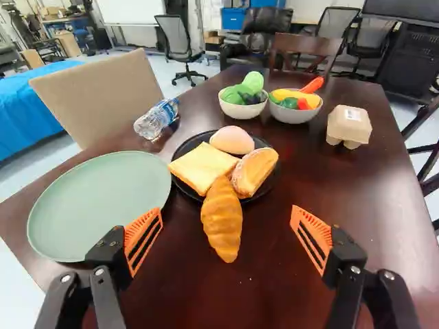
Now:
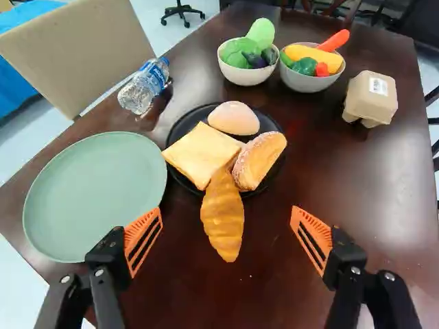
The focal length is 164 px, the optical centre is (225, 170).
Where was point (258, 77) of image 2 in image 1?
[252, 112]
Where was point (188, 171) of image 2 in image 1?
[190, 179]
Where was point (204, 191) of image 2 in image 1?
[204, 196]
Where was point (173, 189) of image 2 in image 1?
[176, 199]
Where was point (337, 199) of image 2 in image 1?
[330, 206]
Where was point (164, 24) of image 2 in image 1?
[174, 84]
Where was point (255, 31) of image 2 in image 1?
[248, 79]
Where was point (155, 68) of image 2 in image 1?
[167, 105]
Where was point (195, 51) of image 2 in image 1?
[200, 97]
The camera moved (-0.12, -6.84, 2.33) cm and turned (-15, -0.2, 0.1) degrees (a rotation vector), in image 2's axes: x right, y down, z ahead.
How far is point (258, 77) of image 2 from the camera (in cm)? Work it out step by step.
Match in image 1: (252, 112)
Lens distortion: small
Without the rotation = (252, 112) rotated by (15, 0.2, -0.1) degrees = (256, 57)
Disparity in y = 57 - 77 = -20 px
Pixels from centre = 57 - 170 = -113 px
Depth = (focal length × move down - pixels from centre × move ahead) / disparity = (164 × (-6.84) - (-113) × 2.33) / (-20) = (-1121.76 - (-263.29)) / (-20) = -858.47 / (-20) = 42.9 cm
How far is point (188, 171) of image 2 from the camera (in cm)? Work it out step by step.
Match in image 1: (190, 179)
Lens distortion: small
Without the rotation = (190, 179) rotated by (15, 0.2, -0.1) degrees = (190, 136)
Disparity in y = 136 - 171 = -35 px
Pixels from centre = 136 - 170 = -34 px
Depth = (focal length × move down - pixels from centre × move ahead) / disparity = (164 × (-6.84) - (-34) × 2.33) / (-35) = (-1121.76 - (-79.22)) / (-35) = -1042.54 / (-35) = 29.8 cm
